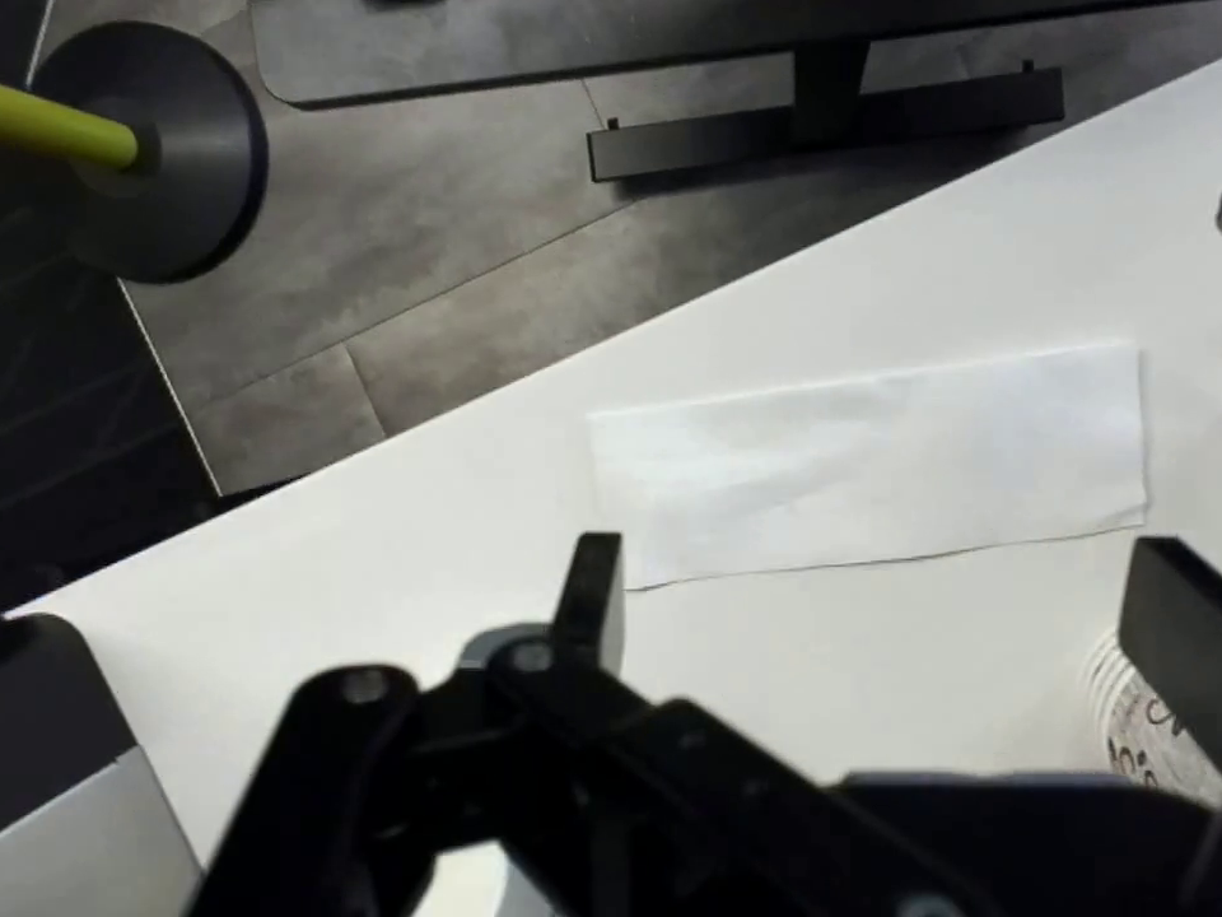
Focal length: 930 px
What's the white napkin seen at (917,462)'s width?
Answer: 81 millimetres
How long is the white napkin seen at (917,462) at its longest point?
Answer: 237 millimetres
